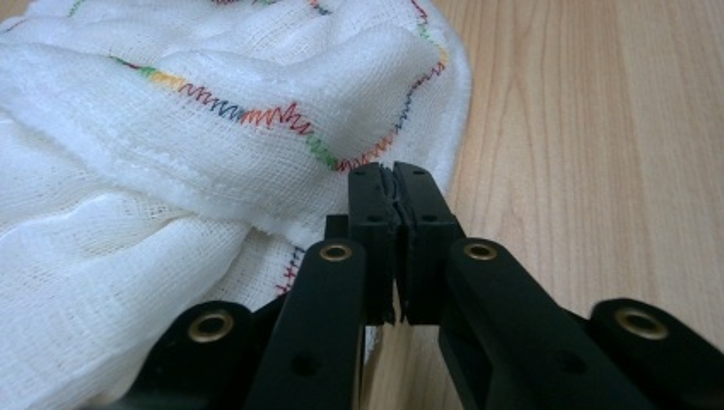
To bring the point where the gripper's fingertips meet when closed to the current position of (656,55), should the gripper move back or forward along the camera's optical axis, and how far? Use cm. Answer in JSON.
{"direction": "forward", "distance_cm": 2.5}

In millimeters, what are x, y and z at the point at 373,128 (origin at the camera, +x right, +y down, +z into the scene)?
(3, -22, 109)

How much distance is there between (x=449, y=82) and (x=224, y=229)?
9.0cm

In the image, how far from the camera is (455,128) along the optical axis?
127 mm

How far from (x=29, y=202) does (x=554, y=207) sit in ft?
0.508

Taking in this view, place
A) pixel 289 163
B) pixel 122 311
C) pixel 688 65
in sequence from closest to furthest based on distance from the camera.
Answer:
pixel 122 311
pixel 289 163
pixel 688 65

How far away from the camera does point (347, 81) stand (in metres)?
0.105

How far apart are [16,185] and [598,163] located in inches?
6.96

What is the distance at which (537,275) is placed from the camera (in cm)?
10.7

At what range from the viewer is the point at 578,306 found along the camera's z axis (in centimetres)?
10.2

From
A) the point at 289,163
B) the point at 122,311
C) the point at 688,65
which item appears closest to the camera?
the point at 122,311

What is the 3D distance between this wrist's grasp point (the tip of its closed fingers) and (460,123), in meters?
0.042

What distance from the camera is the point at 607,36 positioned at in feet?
0.468

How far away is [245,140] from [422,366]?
79mm

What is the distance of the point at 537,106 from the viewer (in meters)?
0.132

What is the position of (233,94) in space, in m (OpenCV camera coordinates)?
(-0.033, -0.028, 0.094)

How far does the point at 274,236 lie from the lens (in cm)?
10.4

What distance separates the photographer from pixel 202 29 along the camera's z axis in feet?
0.487

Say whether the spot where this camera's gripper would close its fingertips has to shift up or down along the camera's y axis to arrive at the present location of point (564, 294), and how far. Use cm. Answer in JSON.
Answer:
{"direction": "down", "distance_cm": 2.3}

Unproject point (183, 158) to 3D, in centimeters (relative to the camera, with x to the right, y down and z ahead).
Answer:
(-4.5, -1.2, 9.4)

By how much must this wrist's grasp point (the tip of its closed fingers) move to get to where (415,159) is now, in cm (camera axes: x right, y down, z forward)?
(0.7, -1.6, 0.2)

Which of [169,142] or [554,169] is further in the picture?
[554,169]

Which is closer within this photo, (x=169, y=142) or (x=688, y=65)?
(x=169, y=142)

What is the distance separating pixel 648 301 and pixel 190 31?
0.182 metres

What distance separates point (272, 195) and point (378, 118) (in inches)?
1.52

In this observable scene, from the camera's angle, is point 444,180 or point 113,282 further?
point 444,180

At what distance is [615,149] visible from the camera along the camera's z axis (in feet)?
0.400
